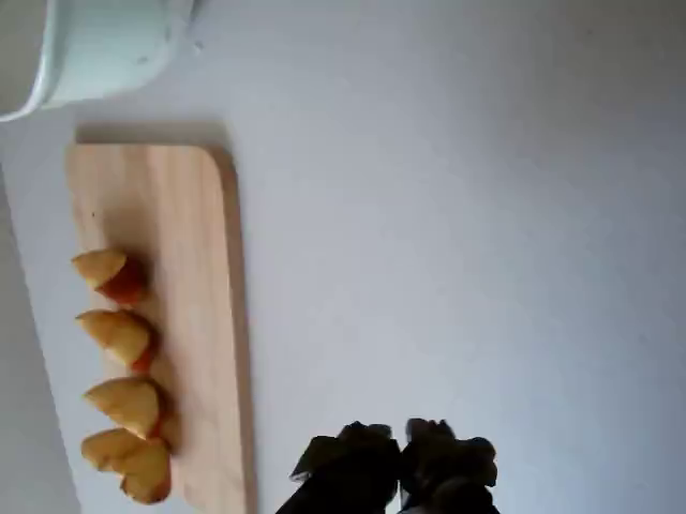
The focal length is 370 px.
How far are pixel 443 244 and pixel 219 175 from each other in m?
0.11

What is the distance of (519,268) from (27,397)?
0.50 m

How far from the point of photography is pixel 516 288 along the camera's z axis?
13.0cm

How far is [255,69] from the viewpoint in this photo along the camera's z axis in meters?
0.16

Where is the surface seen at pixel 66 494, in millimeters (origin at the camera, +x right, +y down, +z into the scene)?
(-306, 265, 461)

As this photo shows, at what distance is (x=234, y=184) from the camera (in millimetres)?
188

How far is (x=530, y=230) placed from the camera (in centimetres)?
12.3

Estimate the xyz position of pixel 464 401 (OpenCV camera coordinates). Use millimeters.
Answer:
(62, 49, 151)

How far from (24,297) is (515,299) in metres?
0.46

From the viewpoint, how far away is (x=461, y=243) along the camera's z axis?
0.446 ft

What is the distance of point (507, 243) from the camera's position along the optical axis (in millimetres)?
128

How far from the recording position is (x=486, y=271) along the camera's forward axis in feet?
0.44

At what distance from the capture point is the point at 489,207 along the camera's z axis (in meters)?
0.13

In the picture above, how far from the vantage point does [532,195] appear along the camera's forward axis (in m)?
0.12

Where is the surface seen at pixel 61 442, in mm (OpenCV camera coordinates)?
(-303, 195, 450)

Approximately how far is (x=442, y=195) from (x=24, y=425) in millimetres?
508

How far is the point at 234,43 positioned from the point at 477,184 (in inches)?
4.84
